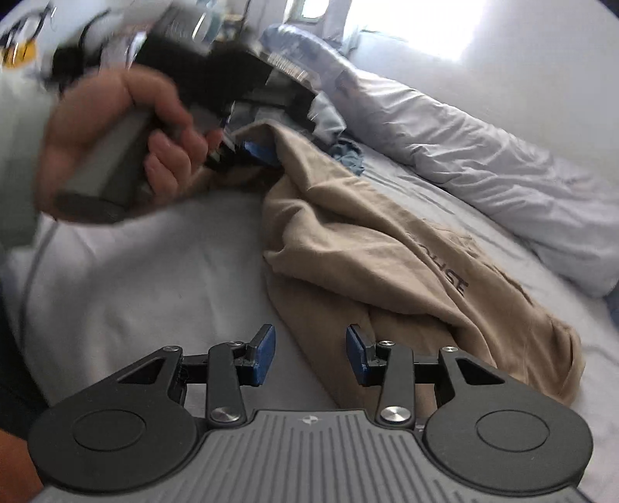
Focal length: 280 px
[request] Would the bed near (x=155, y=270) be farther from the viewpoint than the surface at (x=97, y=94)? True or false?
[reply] True.
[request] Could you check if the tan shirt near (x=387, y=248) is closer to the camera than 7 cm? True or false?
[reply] False.
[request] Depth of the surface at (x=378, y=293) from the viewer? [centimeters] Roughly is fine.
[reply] Approximately 16 cm.
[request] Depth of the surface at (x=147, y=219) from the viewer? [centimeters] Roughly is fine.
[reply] Approximately 26 cm.
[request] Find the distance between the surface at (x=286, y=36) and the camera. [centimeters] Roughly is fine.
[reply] Approximately 79 cm.
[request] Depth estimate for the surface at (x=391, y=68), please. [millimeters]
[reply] Approximately 1146 mm.
